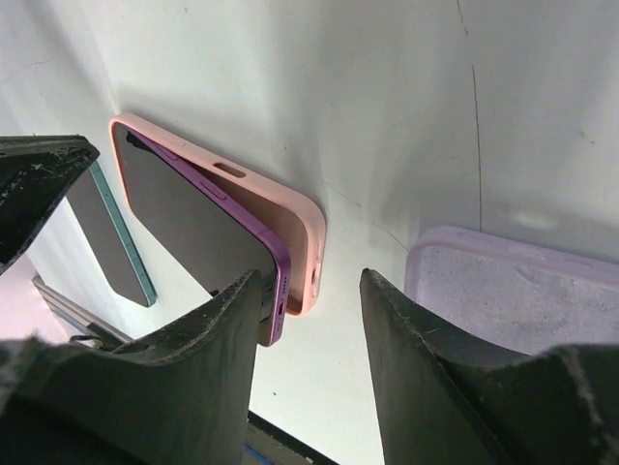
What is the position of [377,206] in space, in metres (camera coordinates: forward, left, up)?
(0.151, -0.025, 0.011)

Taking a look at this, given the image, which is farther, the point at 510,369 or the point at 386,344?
the point at 386,344

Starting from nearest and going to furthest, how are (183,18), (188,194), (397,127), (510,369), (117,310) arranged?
1. (510,369)
2. (397,127)
3. (183,18)
4. (188,194)
5. (117,310)

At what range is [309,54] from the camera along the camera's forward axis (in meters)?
0.136

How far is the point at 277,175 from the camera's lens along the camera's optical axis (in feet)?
0.578

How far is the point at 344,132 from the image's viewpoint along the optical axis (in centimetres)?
14.3

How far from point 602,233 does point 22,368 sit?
5.23 inches

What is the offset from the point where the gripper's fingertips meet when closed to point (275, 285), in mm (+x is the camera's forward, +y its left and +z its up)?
(18, 16, -5)

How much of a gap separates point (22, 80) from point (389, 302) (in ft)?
1.108

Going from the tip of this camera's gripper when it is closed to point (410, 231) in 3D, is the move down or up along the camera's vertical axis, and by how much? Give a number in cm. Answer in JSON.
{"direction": "up", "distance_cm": 1.8}

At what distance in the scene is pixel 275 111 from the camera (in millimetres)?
158

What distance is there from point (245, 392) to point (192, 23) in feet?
0.489

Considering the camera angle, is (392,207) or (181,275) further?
(181,275)

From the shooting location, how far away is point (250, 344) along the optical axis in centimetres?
12.2

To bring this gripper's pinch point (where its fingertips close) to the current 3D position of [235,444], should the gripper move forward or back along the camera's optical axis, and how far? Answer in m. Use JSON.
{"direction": "back", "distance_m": 0.050}

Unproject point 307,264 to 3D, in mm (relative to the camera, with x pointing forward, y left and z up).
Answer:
(177, 3, -14)

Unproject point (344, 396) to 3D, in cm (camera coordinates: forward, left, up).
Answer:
(23.7, -1.9, -10.1)

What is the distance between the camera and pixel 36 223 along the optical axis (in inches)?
8.27

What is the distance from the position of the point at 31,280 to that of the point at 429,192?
0.771 meters

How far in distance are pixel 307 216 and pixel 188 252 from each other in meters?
0.101

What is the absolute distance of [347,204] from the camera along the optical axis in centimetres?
16.0

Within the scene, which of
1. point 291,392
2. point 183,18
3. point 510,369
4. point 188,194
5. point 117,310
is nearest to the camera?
point 510,369

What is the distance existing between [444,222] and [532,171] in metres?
0.034

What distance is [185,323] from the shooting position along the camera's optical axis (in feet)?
0.300

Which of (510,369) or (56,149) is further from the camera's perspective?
(56,149)

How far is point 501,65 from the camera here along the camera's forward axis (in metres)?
0.103

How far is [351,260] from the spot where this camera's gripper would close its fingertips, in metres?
0.031
